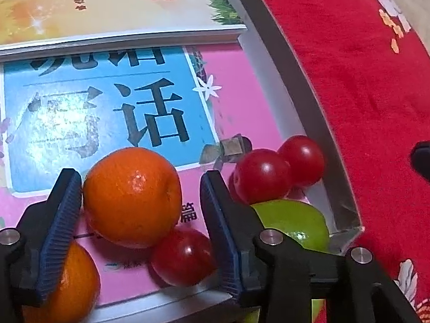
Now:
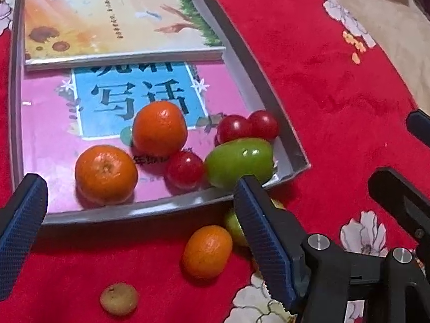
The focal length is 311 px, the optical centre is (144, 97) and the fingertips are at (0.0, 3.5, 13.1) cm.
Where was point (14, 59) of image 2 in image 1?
out of view
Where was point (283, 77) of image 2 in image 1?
[322, 73]
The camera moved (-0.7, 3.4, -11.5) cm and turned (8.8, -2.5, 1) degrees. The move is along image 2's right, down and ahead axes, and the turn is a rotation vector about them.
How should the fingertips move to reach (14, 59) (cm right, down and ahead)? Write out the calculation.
In image 1: out of view, so can't triangulate
Estimated depth ≈ 24.8 cm
Right of the camera ≈ -11.0 cm
Down from the camera ≈ -3.3 cm
Offset = (right, down, depth) - fingertips = (-11.0, -3.3, 24.8) - (0.0, 3.5, 13.1) = (-11.0, -6.8, 11.7) cm
Between the fingers? no
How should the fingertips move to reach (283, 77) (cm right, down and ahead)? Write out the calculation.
In image 1: (322, 73)
Lens distortion: too large to triangulate
Estimated depth ≈ 32.8 cm
Right of the camera ≈ 15.8 cm
Down from the camera ≈ -2.2 cm
Offset = (right, down, depth) - fingertips = (15.8, -2.2, 32.8) - (0.0, 3.5, 13.1) = (15.8, -5.7, 19.7) cm
Between the fingers? no
